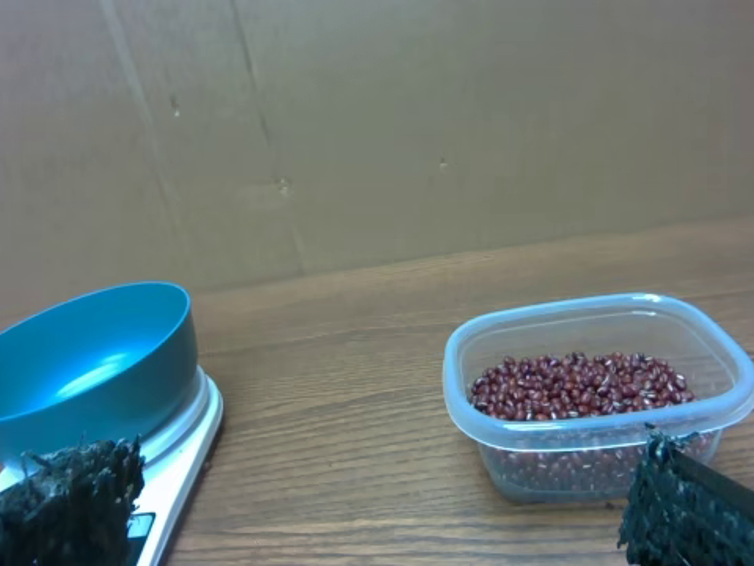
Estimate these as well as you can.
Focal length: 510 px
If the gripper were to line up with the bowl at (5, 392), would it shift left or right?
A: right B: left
B
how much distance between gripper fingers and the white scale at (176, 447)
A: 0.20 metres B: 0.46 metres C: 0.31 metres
C
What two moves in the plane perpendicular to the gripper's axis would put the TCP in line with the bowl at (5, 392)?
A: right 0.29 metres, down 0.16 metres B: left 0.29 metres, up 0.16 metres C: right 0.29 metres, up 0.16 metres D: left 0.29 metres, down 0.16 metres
D
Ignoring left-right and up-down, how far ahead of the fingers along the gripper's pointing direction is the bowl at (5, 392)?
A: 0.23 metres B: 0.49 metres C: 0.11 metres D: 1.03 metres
A
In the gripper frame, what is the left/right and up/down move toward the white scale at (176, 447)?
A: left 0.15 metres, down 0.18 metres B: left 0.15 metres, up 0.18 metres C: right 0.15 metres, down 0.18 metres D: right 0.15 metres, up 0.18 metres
A
